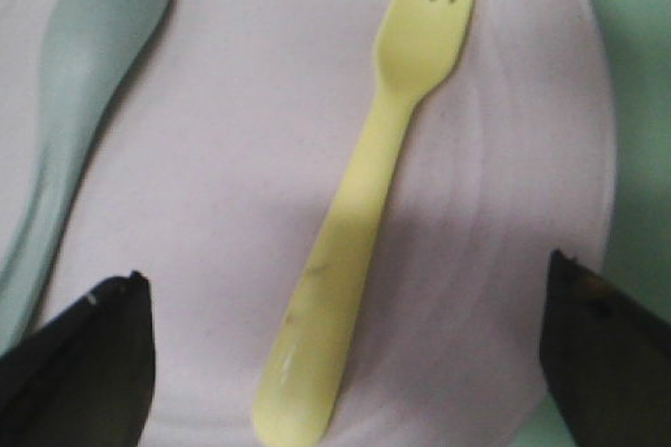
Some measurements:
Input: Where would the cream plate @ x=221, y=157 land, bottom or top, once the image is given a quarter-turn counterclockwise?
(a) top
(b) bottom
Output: (b)
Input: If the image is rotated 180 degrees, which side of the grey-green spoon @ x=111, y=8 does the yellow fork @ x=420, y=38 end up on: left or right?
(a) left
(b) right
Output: (a)
